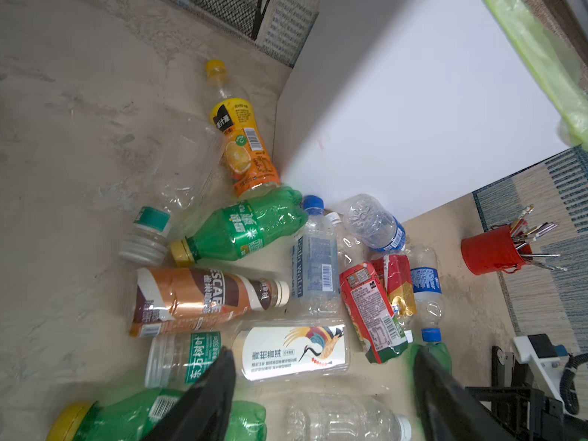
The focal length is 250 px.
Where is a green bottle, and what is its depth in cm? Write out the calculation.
Pixel: (242, 227)
Edge pixels: (230, 206), (247, 253)
Apparent size = √((247 − 230)² + (253 − 206)²) = 50 px
True size ≈ 5.5 cm
Depth = focal length × true size / apparent size = 250 × 5.5 / 50 = 27.5 cm
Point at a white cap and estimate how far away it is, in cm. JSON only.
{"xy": [406, 431], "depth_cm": 31.8}
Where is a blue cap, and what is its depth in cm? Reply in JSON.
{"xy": [431, 333], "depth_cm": 41.7}
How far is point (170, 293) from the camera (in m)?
0.22
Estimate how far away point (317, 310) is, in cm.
30.6
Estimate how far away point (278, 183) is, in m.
0.34
